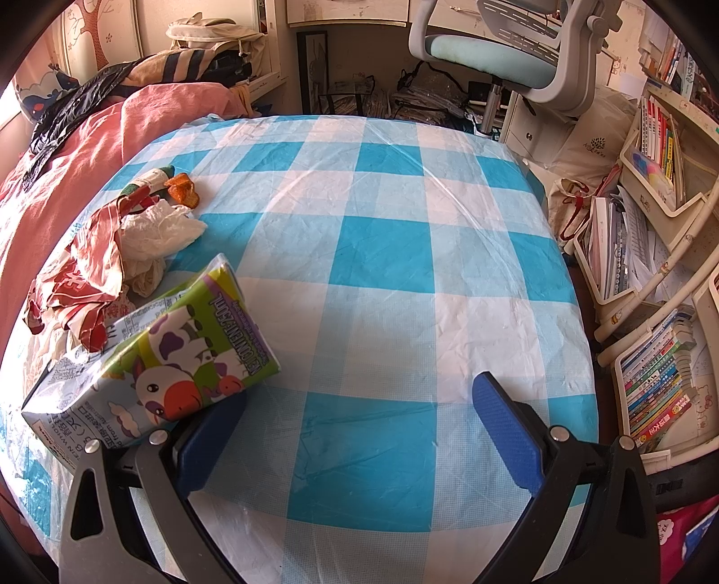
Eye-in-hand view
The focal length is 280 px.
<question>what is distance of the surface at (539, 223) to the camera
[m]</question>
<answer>About 0.171 metres</answer>
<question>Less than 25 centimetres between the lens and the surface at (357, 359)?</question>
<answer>Yes</answer>
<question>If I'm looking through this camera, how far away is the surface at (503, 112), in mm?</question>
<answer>About 929 millimetres</answer>
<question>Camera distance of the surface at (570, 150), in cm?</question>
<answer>About 49.1 centimetres</answer>
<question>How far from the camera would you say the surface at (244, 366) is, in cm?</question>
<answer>About 8.4 centimetres</answer>
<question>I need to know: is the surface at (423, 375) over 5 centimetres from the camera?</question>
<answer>Yes</answer>
